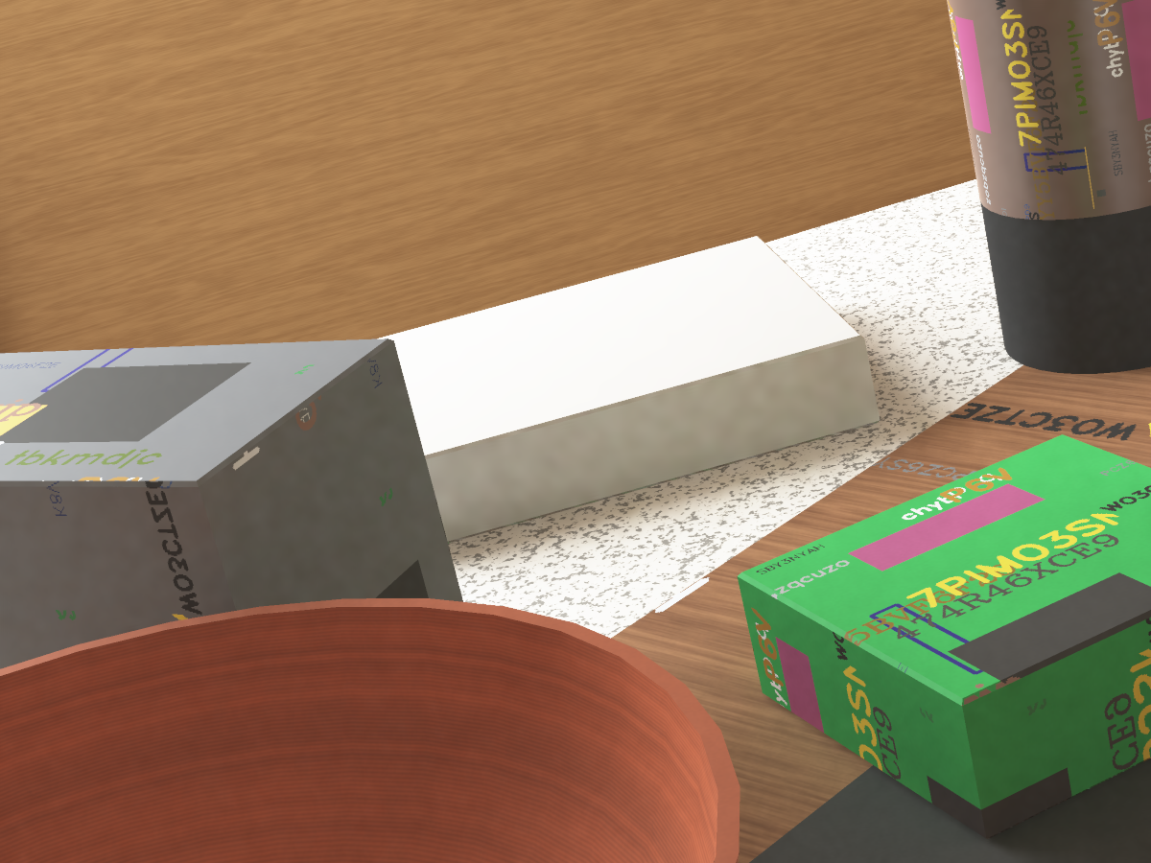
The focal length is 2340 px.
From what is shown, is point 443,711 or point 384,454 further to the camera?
point 384,454

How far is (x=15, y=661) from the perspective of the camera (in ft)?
1.497

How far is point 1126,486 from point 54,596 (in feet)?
0.670

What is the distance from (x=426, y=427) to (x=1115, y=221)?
172 mm

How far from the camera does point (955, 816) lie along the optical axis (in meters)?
0.398

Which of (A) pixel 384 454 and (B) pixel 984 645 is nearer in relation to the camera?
(B) pixel 984 645

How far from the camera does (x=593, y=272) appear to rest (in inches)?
109.76

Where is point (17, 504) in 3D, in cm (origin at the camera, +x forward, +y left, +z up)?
(43.7, 10.4, -1.4)

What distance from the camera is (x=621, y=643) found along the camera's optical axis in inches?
14.20

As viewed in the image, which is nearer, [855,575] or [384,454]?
[855,575]

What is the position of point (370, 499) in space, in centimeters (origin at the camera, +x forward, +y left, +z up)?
(45.9, 4.0, -1.3)

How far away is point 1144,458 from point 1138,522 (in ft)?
0.306

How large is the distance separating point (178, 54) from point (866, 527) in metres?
2.256

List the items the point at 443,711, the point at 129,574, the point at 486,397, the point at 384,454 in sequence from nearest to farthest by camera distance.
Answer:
the point at 443,711 < the point at 129,574 < the point at 384,454 < the point at 486,397

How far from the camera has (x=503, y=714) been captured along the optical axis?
0.382m

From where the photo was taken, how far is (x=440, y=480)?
555mm

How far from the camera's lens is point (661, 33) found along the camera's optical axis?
8.903 ft

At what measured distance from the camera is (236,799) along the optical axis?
402 millimetres

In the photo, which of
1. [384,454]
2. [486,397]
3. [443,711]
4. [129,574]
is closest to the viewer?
[443,711]

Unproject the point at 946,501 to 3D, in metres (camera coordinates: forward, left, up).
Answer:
(0.454, -0.072, -0.014)

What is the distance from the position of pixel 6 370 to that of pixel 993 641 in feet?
0.745

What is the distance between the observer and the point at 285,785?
401 millimetres

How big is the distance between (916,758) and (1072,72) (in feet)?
0.664
